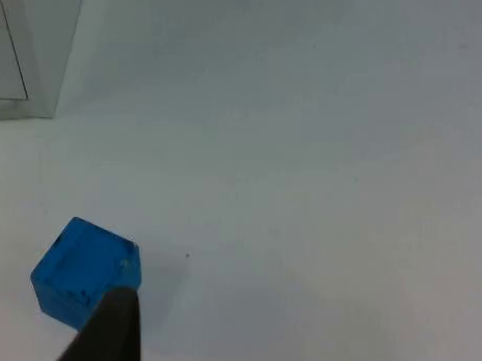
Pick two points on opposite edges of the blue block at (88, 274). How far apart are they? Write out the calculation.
Physical span: about 6.7 cm
Edge pixels: (56, 318), (117, 236)
Apparent span = sqrt((117 - 56)^2 + (318 - 236)^2) = 102 px
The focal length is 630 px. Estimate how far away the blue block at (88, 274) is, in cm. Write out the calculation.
Distance = focal length * physical span / apparent span = 630 * 6.7 / 102 = 41.4 cm
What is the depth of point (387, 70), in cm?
55.7
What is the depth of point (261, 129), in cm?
51.6
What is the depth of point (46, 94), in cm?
50.9
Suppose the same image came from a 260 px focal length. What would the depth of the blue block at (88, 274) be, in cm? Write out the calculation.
Distance = focal length * physical span / apparent span = 260 * 6.7 / 102 = 17.1 cm
